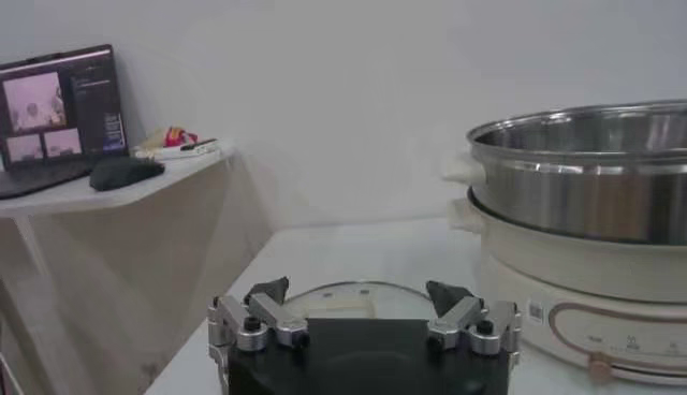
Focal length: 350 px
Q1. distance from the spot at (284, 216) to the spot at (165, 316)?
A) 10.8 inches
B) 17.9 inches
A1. B

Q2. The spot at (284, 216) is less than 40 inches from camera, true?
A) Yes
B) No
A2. A

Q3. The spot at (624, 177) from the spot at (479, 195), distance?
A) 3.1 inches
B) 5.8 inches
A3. B

